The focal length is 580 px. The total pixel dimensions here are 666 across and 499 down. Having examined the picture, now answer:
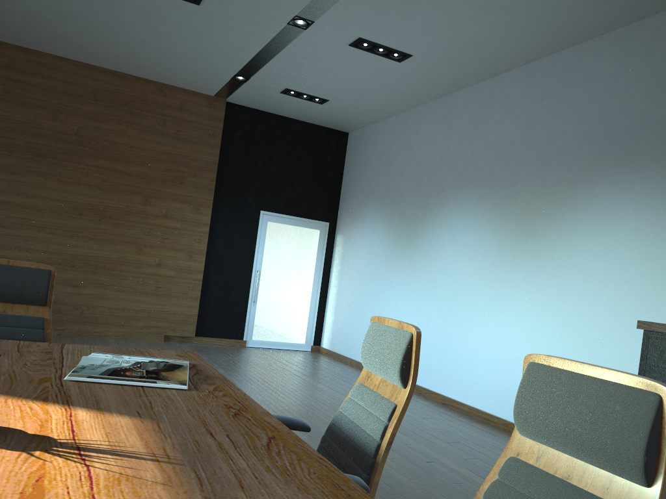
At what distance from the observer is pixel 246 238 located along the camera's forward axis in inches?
355

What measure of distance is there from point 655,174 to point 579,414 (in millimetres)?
3969

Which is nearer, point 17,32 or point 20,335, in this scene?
point 20,335

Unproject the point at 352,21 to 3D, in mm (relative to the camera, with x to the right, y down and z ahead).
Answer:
(184, -2443, 5529)

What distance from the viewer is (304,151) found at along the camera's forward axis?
9351 millimetres

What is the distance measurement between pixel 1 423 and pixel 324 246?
27.2 feet

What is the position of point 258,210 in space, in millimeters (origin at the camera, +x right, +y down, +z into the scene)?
(-1172, -1039, 9069)

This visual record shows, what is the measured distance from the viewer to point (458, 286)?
6.54 metres

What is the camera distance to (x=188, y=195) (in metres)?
8.50

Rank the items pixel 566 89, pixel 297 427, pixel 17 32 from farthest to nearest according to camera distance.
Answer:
pixel 17 32, pixel 566 89, pixel 297 427

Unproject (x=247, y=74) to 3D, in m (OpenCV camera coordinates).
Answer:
(-1.10, -2.61, 7.44)

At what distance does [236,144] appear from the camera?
887 centimetres

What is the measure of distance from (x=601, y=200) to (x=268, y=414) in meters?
4.17

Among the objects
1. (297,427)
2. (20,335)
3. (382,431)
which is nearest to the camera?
(382,431)

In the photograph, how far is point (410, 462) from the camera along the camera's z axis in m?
4.15

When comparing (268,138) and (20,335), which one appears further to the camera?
(268,138)

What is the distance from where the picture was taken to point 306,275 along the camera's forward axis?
31.2 ft

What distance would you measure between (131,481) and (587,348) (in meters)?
4.54

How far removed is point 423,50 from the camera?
19.6 ft

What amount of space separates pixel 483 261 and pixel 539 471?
199 inches

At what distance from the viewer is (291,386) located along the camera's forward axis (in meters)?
6.34

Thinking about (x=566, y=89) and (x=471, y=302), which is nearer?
(x=566, y=89)

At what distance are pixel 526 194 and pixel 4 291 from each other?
468 cm
